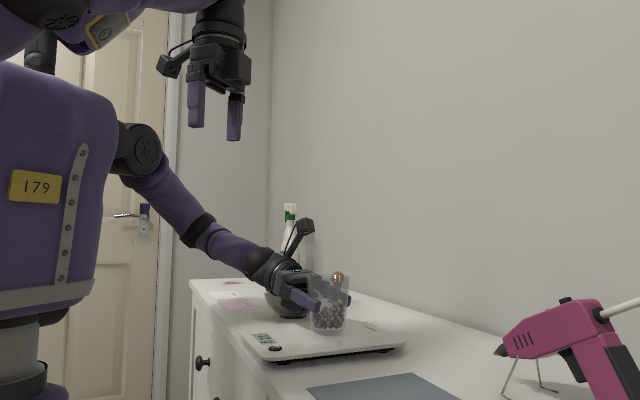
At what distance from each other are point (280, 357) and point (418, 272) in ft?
1.580

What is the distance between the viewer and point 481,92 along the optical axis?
2.467 feet

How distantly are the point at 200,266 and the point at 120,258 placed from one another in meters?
0.340

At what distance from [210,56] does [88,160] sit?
25.8cm

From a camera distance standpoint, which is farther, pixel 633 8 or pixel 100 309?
pixel 100 309

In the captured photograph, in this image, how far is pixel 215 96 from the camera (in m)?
1.960

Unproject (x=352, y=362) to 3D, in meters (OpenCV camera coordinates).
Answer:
(0.043, 0.217, 0.539)

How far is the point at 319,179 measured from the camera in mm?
1447

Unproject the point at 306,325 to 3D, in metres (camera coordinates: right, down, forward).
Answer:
(-0.022, 0.207, 0.666)

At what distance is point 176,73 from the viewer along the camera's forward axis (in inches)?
22.73

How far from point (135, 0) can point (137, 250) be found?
1.577 meters

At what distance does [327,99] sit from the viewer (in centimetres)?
141.3

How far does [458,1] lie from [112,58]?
1566mm

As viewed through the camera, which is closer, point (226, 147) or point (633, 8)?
point (633, 8)

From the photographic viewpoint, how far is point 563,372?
0.514 meters

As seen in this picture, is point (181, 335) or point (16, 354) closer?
point (16, 354)

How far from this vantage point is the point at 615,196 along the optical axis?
528 mm

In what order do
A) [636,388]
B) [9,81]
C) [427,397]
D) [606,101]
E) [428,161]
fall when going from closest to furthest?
[636,388] → [427,397] → [9,81] → [606,101] → [428,161]

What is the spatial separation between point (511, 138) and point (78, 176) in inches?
26.87

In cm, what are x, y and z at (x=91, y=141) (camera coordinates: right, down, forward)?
(-33.2, -8.5, 58.8)

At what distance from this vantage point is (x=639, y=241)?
0.500 meters

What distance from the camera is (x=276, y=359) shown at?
19.72 inches

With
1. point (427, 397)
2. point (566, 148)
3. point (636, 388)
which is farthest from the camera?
point (566, 148)
